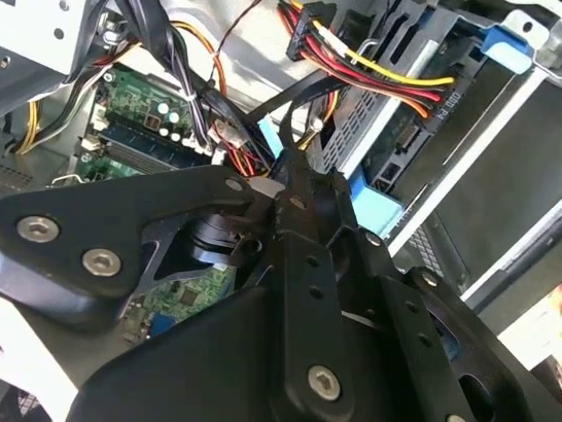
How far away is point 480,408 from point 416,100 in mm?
106

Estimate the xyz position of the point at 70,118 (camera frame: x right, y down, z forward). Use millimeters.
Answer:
(-159, -70, 307)

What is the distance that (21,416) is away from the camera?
0.30m

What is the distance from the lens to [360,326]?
0.09 meters

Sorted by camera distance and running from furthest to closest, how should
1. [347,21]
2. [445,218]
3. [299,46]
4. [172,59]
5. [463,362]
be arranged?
[445,218], [347,21], [172,59], [299,46], [463,362]

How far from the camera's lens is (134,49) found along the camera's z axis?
28.5 cm

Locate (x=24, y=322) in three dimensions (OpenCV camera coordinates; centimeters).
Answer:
(-4.0, 1.7, 6.4)

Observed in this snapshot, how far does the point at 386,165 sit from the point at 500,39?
0.199 feet

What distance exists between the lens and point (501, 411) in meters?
0.09

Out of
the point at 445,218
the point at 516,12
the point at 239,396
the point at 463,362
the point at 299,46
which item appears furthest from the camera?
the point at 445,218

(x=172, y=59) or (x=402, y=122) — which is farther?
(x=172, y=59)

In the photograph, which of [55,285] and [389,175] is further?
[389,175]

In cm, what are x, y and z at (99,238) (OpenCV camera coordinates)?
(-3.3, 0.5, 7.3)

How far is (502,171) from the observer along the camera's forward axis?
23.7cm

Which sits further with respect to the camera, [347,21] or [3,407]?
[3,407]

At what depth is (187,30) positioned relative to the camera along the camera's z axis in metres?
0.27

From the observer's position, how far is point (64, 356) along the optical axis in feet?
0.20

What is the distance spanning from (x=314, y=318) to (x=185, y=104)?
259 mm

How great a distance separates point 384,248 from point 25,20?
142 mm

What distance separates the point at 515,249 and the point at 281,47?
0.674 ft

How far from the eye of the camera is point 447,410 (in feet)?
0.22

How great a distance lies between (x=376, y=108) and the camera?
179 millimetres

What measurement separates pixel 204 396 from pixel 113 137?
26.3cm
